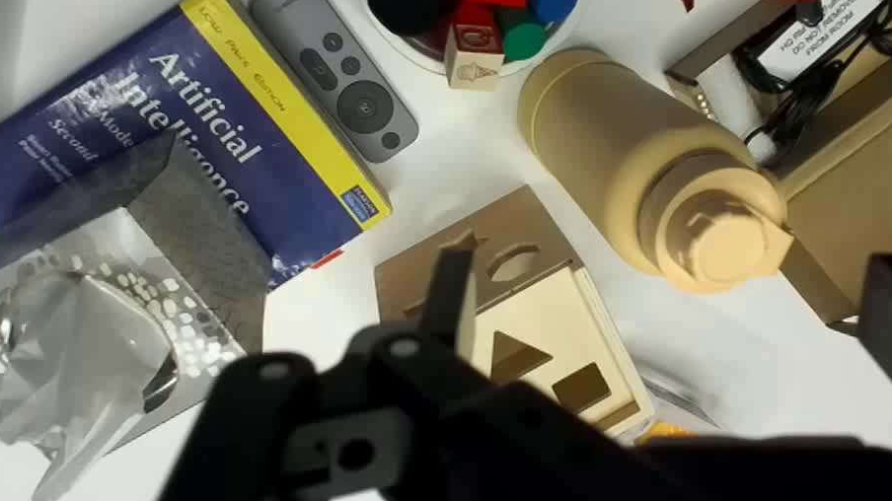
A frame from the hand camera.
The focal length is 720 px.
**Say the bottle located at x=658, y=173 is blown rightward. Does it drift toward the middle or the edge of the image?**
the edge

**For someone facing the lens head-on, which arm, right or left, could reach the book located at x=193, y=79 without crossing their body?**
right

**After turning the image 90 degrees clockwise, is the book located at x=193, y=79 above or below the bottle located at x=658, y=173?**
above

